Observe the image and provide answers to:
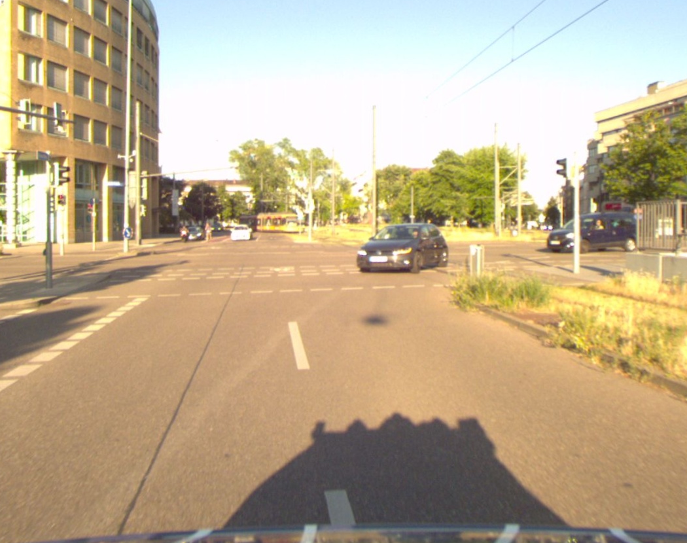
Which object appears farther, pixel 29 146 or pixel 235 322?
pixel 29 146

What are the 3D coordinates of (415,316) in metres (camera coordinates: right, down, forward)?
(1.21, 0.75, 10.39)

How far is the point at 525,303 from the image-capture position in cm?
943

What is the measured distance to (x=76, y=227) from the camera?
151 feet

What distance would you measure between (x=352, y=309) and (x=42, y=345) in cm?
541

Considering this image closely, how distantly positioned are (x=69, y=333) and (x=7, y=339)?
91cm

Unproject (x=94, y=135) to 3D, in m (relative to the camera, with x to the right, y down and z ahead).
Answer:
(-20.78, -11.34, 47.70)

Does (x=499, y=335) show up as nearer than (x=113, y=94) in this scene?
Yes

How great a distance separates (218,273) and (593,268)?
11771 mm

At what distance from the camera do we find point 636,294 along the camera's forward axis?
12171 millimetres

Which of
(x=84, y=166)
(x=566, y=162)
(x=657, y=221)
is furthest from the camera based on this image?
(x=84, y=166)

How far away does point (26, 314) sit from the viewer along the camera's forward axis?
11.7 metres

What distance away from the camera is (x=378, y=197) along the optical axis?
2118 inches

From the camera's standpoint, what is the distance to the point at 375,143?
48921 mm

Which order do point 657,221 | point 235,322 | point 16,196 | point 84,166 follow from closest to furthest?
point 235,322
point 657,221
point 16,196
point 84,166

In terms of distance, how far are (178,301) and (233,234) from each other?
4285 centimetres

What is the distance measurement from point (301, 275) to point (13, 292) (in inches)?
313

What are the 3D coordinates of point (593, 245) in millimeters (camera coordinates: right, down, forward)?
(10720, -1219, 26348)

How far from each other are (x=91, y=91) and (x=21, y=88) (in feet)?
24.9

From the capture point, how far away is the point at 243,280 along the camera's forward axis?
1707 centimetres

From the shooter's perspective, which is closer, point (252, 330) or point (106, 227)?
point (252, 330)

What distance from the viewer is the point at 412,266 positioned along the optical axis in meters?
17.4

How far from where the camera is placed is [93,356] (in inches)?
311
